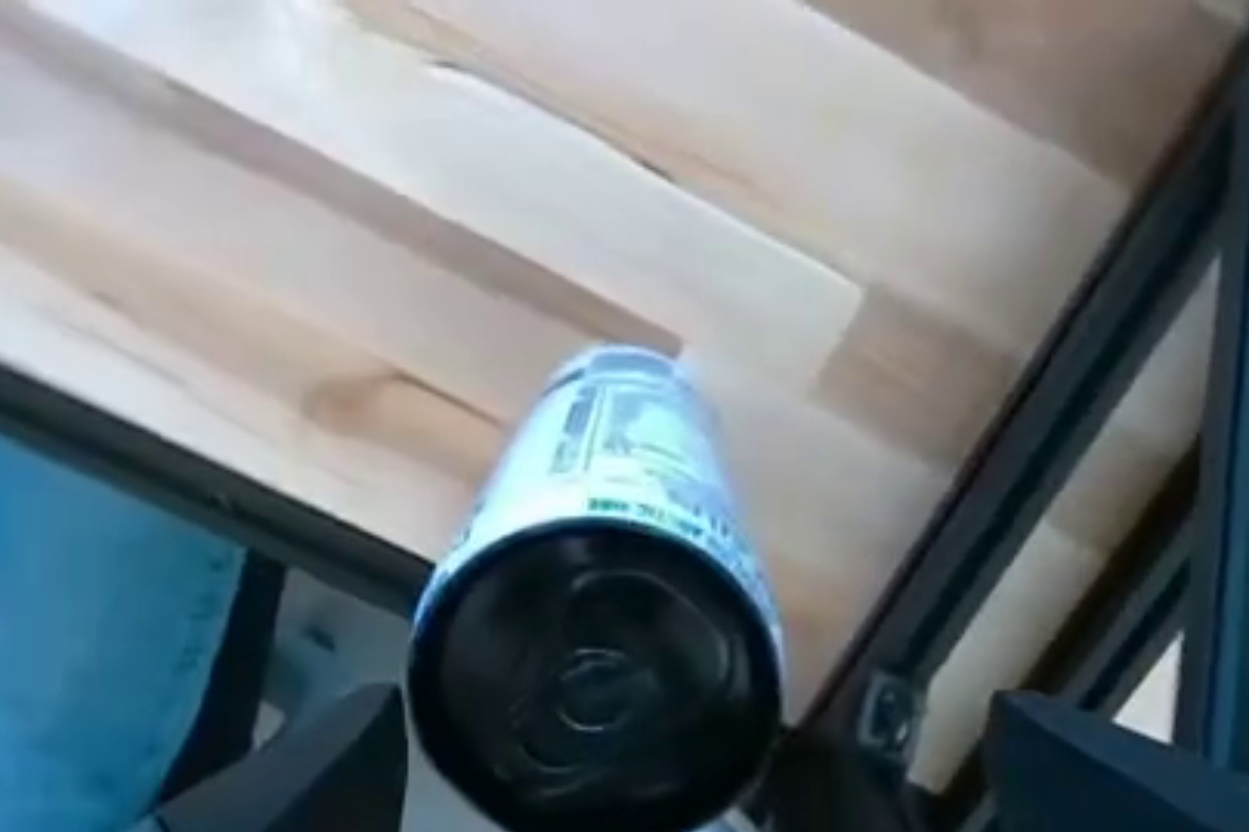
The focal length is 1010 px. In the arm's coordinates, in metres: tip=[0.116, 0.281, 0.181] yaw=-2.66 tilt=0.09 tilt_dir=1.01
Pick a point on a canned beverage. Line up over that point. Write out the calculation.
Canned beverage: at (595, 657)
Going straight down, the gripper lands at: (719, 594)
Error right in the image ≈ -0.018 m
Error up in the image ≈ -0.010 m
Image right, in the arm's axes = (cos(yaw), sin(yaw)) = (cos(-2.66), sin(-2.66)) = (-0.886, -0.463)
Image up, in the arm's axes = (-sin(yaw), cos(yaw)) = (0.463, -0.886)
Move = error right · image right + error up · image up = -0.018 · (-0.886, -0.463) + (-0.010) · (0.463, -0.886) = (0.011, 0.017) m
Target = tip + move = (0.116, 0.281) + (0.011, 0.017) = (0.127, 0.298) m
Distance to move = √(0.011² + 0.017²) = 0.02025 m
Lined up before moving (within 0.02 m)? 0.02025 ≥ 0.02, so no
